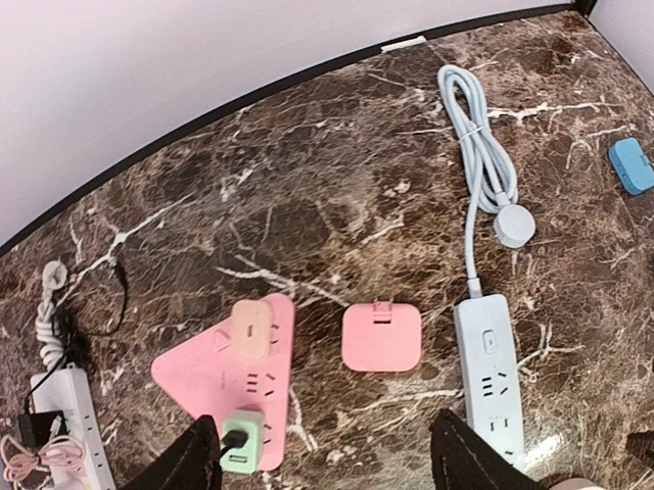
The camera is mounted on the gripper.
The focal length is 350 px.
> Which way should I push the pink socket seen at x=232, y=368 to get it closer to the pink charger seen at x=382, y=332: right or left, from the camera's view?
right
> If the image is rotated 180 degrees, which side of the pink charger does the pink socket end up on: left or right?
right
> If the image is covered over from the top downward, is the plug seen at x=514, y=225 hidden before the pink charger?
yes
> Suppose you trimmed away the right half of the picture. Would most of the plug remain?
no
